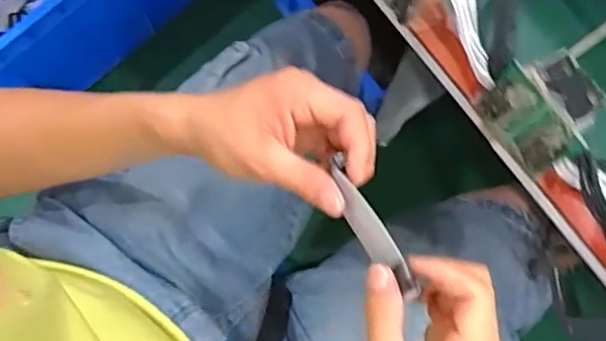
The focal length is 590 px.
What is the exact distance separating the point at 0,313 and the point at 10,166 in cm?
18.1

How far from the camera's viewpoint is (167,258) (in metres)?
0.51

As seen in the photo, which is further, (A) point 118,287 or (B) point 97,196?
(B) point 97,196

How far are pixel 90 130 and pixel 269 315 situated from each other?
0.723ft

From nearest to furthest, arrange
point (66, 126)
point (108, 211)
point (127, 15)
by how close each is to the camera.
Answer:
point (66, 126)
point (108, 211)
point (127, 15)

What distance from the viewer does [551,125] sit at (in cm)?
35.1

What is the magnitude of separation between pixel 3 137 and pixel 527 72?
1.209ft

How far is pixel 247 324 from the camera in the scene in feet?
1.71

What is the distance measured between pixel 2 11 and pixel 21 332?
1175mm

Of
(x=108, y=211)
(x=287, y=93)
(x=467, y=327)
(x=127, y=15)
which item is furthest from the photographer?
(x=127, y=15)

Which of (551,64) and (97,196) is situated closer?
(551,64)

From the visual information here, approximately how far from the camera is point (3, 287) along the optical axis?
323 mm

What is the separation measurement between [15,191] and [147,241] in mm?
113

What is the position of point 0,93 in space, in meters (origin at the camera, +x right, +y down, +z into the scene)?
(-0.232, -0.059, 0.452)

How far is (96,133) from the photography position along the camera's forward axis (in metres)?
0.43

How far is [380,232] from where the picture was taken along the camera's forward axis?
35.8cm

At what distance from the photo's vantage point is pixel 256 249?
584mm

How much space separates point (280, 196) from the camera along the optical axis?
25.41 inches

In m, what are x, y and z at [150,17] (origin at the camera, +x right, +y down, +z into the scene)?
(-0.326, -0.327, 1.253)

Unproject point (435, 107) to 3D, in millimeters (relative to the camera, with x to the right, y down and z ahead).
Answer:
(251, -118, 1111)

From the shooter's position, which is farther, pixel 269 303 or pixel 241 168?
pixel 269 303

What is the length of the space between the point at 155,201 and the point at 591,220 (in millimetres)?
348

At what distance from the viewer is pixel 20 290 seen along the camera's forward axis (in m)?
0.33
